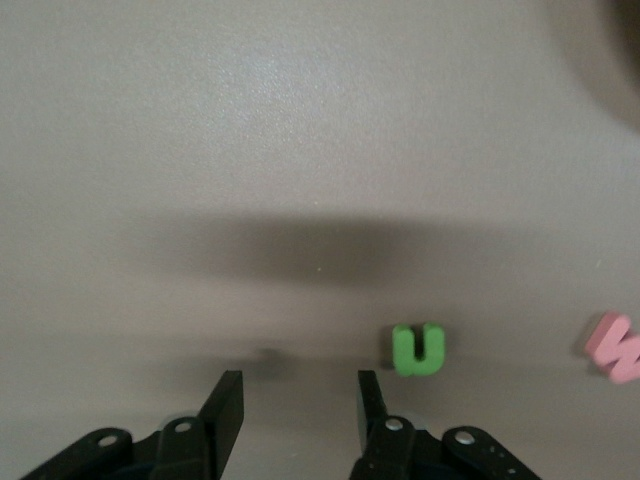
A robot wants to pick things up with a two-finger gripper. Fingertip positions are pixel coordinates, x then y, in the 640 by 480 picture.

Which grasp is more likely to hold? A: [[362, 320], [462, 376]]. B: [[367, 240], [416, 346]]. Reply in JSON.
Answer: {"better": "A", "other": "finger_hits_object"}

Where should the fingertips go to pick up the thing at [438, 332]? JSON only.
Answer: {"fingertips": [[369, 350], [461, 345]]}

